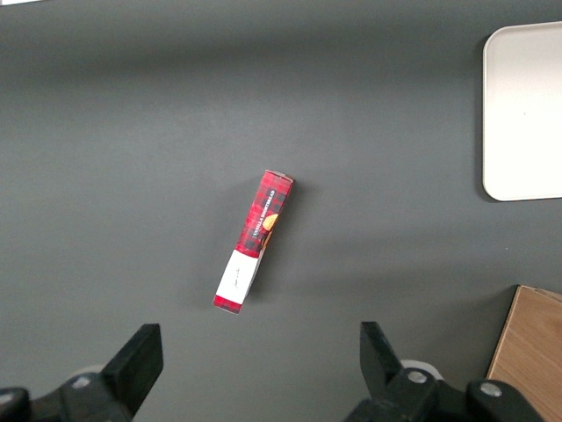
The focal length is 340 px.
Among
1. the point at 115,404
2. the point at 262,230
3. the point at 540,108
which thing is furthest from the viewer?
the point at 540,108

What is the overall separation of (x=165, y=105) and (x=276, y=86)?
0.178 metres

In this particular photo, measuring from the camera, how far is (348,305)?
0.570m

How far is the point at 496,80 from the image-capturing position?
20.33 inches

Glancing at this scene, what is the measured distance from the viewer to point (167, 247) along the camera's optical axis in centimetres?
56.7

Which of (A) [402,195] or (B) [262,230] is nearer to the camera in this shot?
(B) [262,230]

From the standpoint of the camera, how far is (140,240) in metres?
0.567

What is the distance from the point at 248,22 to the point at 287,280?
0.411 metres

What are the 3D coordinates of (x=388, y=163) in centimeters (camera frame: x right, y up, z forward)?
(16.6, 8.1, 53.7)

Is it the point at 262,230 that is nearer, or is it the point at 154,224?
the point at 262,230

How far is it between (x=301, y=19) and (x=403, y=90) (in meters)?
0.189

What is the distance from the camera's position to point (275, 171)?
52.3 cm

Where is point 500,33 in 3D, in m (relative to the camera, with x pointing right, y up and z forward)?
(0.323, 0.271, 0.506)

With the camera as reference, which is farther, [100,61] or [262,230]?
[100,61]

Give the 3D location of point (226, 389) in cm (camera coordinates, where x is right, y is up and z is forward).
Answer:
(-10.0, -30.5, 59.8)

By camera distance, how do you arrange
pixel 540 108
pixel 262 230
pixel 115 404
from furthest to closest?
pixel 540 108
pixel 262 230
pixel 115 404

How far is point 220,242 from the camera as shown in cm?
56.4

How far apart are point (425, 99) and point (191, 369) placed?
0.592 metres

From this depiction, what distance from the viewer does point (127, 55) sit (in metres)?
0.530

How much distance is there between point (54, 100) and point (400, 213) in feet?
1.919

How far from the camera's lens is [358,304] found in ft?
1.866

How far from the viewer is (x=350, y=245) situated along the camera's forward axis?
55.5 cm

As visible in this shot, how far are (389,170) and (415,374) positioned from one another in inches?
18.60
